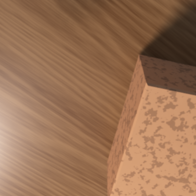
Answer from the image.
Depth check: which is nearer the camera, the surface at (5, 82) or the surface at (166, 131)?
Closer: the surface at (166, 131)
How far is the surface at (173, 80) to the surface at (75, 13), in inches? Roughly is fine.
Somewhere around 2 inches.
Of the surface at (145, 1) and the surface at (20, 105), which sits deeper in the scene?
The surface at (20, 105) is farther.
